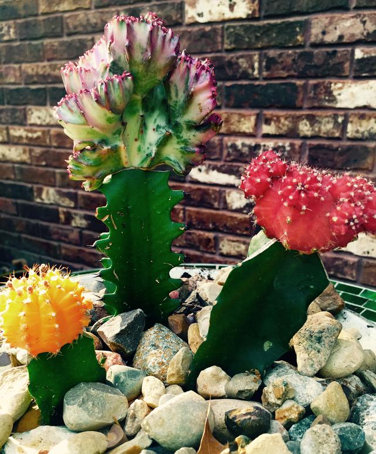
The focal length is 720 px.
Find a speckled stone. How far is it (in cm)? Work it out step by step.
Pixel: (157, 351)
Opposite edges: (146, 373), (168, 328)
Size in pixels = sqrt((168 - 146)**2 + (373 - 328)**2) = 50 px
Physical size ~ 3.0 cm
Distance from the camera = focal length * physical size / size in pixels = 720 * 3.0 / 50 = 43.2 cm
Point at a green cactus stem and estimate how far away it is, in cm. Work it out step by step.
Pixel: (139, 243)
Opposite edges: (137, 169), (148, 324)
Size in pixels = sqrt((148 - 137)**2 + (324 - 169)**2) = 155 px
Physical size ~ 9.6 cm
Distance from the camera = focal length * physical size / size in pixels = 720 * 9.6 / 155 = 44.6 cm
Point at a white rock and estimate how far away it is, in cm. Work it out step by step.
Pixel: (135, 417)
Opposite edges: (128, 436), (142, 400)
Size in pixels = sqrt((142 - 128)**2 + (436 - 400)**2) = 39 px
Physical size ~ 2.0 cm
Distance from the camera = focal length * physical size / size in pixels = 720 * 2.0 / 39 = 36.9 cm
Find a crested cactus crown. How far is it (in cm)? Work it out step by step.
Pixel: (136, 102)
Opposite edges: (71, 176), (183, 51)
Size in pixels = sqrt((183 - 71)**2 + (176 - 51)**2) = 168 px
Physical size ~ 9.9 cm
Distance from the camera = focal length * physical size / size in pixels = 720 * 9.9 / 168 = 42.4 cm
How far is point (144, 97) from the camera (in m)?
0.43
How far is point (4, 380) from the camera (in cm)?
41.1
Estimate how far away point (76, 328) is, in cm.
38.5
